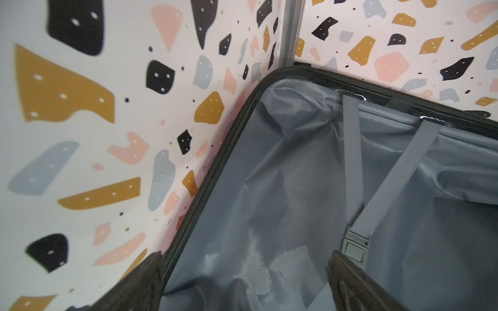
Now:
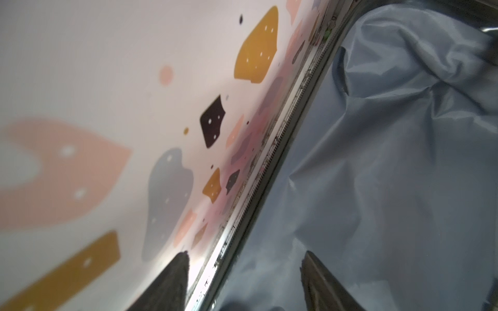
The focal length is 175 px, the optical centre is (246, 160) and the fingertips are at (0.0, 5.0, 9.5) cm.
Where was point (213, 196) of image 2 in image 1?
[190, 190]
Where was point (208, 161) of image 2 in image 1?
[184, 163]
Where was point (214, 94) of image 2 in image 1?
[184, 128]
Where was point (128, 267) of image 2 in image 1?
[142, 206]
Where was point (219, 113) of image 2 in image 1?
[187, 137]
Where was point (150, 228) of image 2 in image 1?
[152, 188]
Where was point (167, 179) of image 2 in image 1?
[164, 164]
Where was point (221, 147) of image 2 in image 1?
[192, 156]
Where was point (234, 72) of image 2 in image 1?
[194, 119]
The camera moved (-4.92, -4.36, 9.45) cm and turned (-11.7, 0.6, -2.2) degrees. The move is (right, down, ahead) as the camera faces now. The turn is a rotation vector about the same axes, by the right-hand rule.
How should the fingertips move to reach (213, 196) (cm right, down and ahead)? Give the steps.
Match in image 1: (190, 190)
Lens distortion: small
Corrected for the turn = (190, 190) rotated by (11.7, -0.6, 2.2) degrees = (188, 152)
Parallax in y = 152 - 196 = -44 px
Pixels from centre = 152 - 160 = -8 px
Depth = (focal length × move down - pixels from centre × move ahead) / parallax = (175 × (-4.36) - (-8) × 9.45) / (-44) = (-763 - (-75.6)) / (-44) = -687.4 / (-44) = 15.6 cm
Right of the camera ≈ -3.0 cm
Down from the camera ≈ 3.0 cm
From the fingertips = (right, down, depth) - fingertips = (-3.0, 3.0, 15.6) - (0.0, 5.0, 9.5) = (-3.0, -2.0, 6.1) cm
If I closed now, would that point be between the fingertips? no
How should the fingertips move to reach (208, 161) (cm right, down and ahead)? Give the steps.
Match in image 1: (184, 163)
Lens distortion: small
Corrected for the turn = (184, 163) rotated by (11.7, -0.6, 2.2) degrees = (181, 124)
Parallax in y = 124 - 161 = -37 px
Pixels from centre = 124 - 160 = -36 px
Depth = (focal length × move down - pixels from centre × move ahead) / parallax = (175 × (-4.36) - (-36) × 9.45) / (-37) = (-763 - (-340.2)) / (-37) = -422.8 / (-37) = 11.4 cm
Right of the camera = (x - centre x) × depth / focal length = (208 - 246) × 11.4 / 175 = -2.5 cm
Down from the camera = (y - centre y) × depth / focal length = (161 - 160) × 11.4 / 175 = 0.1 cm
From the fingertips = (right, down, depth) - fingertips = (-2.5, 0.1, 11.4) - (0.0, 5.0, 9.5) = (-2.5, -4.9, 1.9) cm
If I closed now, would that point be between the fingertips? no
